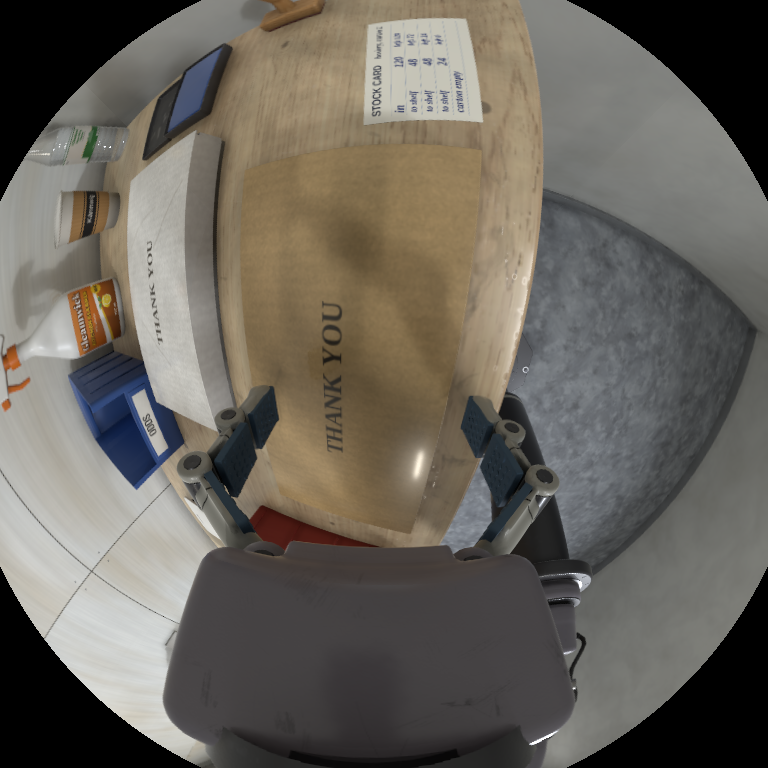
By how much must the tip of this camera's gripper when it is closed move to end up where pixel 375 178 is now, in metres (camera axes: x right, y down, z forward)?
(0.003, -0.110, -0.045)

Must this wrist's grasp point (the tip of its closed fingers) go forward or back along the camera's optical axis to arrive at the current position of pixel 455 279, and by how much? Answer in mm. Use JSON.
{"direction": "back", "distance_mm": 31}

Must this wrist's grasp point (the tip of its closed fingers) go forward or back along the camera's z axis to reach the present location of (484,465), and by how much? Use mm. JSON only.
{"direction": "back", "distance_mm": 28}

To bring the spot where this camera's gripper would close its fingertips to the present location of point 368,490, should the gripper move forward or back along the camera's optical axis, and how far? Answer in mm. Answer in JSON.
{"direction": "forward", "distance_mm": 48}

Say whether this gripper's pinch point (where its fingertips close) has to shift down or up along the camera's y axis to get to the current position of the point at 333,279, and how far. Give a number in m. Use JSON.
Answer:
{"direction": "up", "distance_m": 0.066}

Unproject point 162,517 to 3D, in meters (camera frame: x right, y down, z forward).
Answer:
(-0.622, 0.375, 0.457)

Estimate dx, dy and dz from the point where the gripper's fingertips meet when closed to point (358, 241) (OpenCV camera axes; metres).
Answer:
(-0.005, -0.082, -0.029)

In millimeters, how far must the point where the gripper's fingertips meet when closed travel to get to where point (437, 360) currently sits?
44

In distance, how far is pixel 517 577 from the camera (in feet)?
0.122

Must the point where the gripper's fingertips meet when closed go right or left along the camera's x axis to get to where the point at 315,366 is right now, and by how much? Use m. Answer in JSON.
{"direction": "left", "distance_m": 0.034}

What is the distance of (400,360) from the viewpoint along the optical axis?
0.437 feet

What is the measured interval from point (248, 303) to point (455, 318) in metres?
0.124

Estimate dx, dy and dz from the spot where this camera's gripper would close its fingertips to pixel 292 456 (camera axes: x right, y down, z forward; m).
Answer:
(-0.067, 0.046, 0.054)

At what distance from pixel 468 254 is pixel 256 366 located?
147mm

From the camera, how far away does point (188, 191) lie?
0.113 metres

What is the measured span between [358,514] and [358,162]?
9.91 inches

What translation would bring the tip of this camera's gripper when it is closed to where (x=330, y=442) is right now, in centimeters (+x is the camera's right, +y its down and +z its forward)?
(-3.0, 2.8, 3.4)

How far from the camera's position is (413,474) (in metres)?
0.167

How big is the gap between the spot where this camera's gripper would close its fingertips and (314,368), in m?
0.042

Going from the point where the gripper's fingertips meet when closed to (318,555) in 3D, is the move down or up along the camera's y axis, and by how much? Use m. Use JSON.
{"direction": "down", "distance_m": 0.024}
